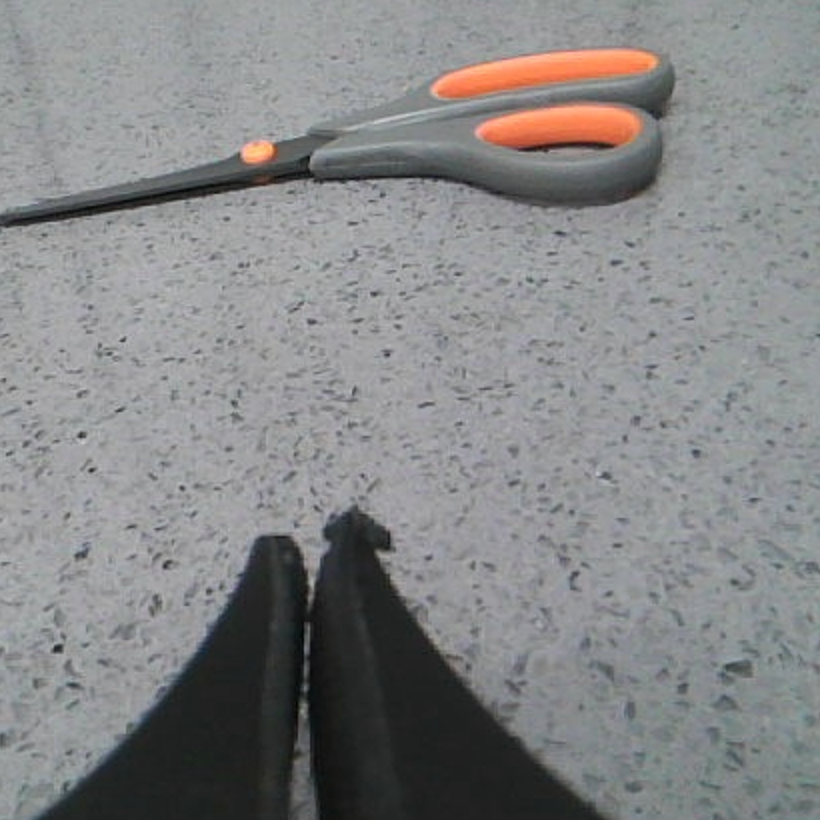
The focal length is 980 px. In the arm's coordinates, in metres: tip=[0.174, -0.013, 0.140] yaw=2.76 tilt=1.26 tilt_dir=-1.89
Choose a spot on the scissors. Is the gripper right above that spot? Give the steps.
Scissors: pixel (443, 125)
Going straight down, the gripper lands at: (347, 775)
Offset right in the image ≈ 0.032 m
Offset up in the image ≈ 0.185 m
Image right, in the arm's axes = (cos(yaw), sin(yaw)) = (cos(2.76), sin(2.76)) = (-0.928, 0.372)
Image up, in the arm's axes = (-sin(yaw), cos(yaw)) = (-0.372, -0.928)
Move = offset right × image right + offset up × image up = 0.032 × (-0.928, 0.372) + 0.185 × (-0.372, -0.928) = (-0.099, -0.160) m
Goal = tip + move = (0.174, -0.013) + (-0.099, -0.160) = (0.075, -0.173) m
Distance to move = √((-0.099)² + (-0.160)²) = 0.188 m
Lined up (within 0.02 m)? 0.188 ≥ 0.02, so no
